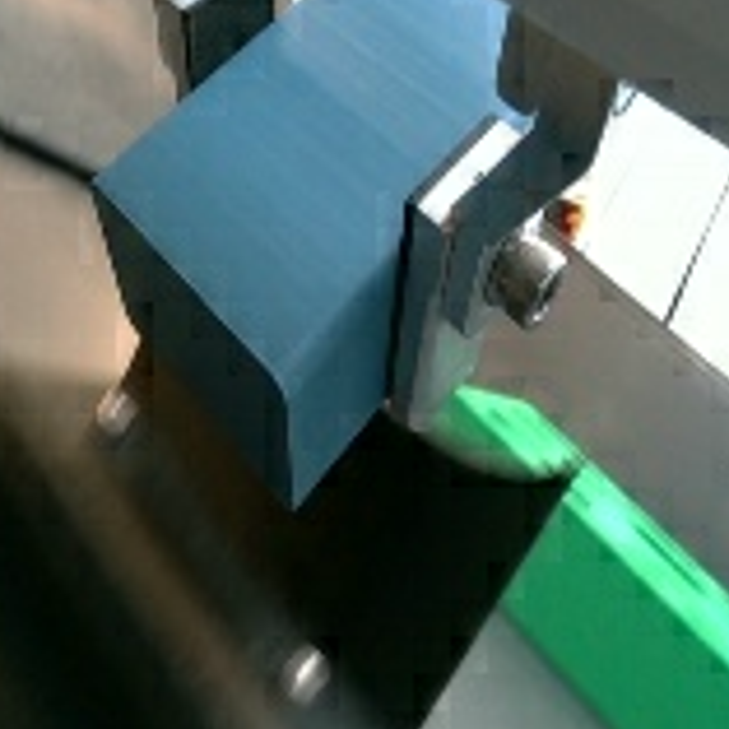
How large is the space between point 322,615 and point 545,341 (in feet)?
1.489

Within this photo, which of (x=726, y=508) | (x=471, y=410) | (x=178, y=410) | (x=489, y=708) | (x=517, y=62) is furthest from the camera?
(x=726, y=508)

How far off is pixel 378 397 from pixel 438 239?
0.104 feet

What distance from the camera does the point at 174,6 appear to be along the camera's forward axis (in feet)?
0.421

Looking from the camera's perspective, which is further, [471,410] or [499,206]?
[471,410]

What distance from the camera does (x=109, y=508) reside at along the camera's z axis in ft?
0.549

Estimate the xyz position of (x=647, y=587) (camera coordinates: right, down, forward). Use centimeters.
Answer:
(12.1, 7.3, 32.2)

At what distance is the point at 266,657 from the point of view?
169 mm

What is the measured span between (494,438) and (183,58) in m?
0.245

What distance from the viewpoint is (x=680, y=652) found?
316 millimetres

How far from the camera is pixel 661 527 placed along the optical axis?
55.8 centimetres

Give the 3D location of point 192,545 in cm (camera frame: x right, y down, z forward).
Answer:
(-4.4, 3.5, 18.2)

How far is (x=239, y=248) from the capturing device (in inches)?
4.38

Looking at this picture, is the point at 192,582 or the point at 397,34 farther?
the point at 192,582

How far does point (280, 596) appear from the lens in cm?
19.2

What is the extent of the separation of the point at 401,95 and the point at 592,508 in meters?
0.276

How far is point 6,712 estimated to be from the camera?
4.56 inches

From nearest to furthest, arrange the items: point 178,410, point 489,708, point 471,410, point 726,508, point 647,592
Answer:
point 178,410, point 489,708, point 647,592, point 471,410, point 726,508

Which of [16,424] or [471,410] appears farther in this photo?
[471,410]

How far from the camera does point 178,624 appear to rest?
154 mm

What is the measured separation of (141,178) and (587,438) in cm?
51.7

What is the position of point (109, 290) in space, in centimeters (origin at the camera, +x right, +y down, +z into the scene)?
(-10.8, -2.3, 29.8)
